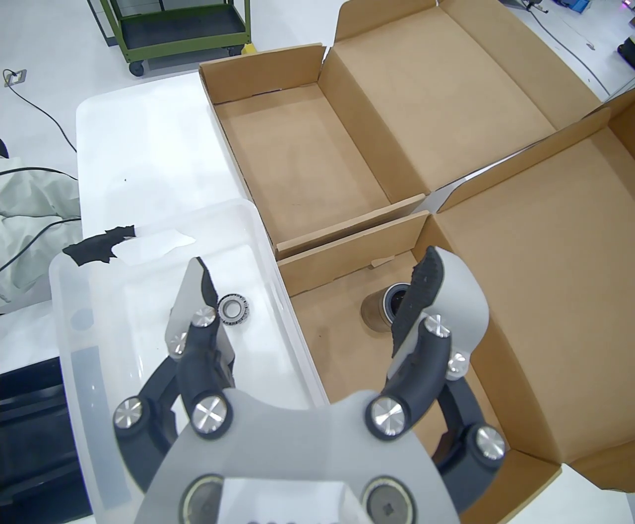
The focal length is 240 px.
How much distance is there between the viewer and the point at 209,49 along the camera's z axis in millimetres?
1285

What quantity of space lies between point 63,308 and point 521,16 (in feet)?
13.203

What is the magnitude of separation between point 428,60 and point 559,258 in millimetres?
332

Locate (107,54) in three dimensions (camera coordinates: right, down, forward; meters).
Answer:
(-1.147, -1.121, 1.217)

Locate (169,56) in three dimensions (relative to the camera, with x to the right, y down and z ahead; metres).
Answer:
(-0.773, -1.080, 1.232)

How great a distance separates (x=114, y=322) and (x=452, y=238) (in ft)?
1.364

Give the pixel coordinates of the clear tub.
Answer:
[148, 224]

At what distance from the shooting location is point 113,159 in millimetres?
348

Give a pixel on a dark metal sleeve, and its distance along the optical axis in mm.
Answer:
[379, 310], 256 mm

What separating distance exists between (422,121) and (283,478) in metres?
0.396

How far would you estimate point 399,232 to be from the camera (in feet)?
0.957

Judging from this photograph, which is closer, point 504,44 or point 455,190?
point 455,190

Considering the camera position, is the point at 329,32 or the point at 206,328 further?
the point at 329,32

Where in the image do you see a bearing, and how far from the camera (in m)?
(234, 307), 0.294 m

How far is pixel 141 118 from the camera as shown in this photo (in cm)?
37.6

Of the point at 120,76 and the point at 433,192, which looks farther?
the point at 120,76

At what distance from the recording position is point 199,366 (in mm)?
72

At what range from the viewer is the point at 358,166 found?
1.249ft

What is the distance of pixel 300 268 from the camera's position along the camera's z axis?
0.264 metres

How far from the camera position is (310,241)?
0.262m
